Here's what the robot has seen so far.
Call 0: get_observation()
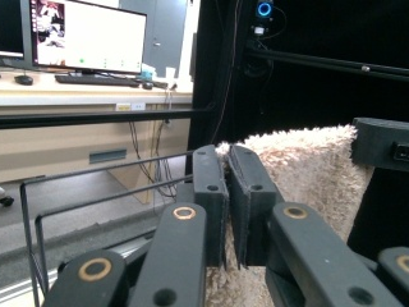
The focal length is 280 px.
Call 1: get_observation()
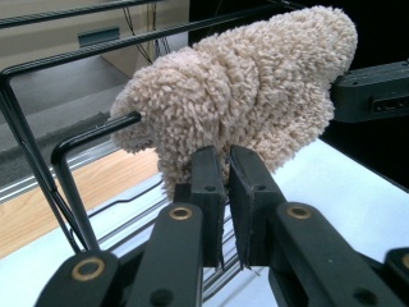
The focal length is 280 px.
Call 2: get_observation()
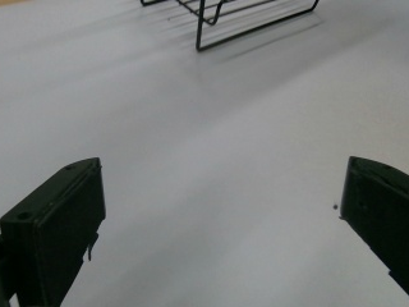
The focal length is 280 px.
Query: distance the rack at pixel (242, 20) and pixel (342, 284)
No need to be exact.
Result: They're about 0.3 metres apart.
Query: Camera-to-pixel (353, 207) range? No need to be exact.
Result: 0.1 metres or so.
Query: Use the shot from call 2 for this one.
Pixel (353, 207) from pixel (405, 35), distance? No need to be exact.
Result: Roughly 0.4 metres.
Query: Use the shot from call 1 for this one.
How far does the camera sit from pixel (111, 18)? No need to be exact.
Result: That's 1.3 metres.
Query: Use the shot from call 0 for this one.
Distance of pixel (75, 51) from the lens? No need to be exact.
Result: Maybe 1.5 metres.
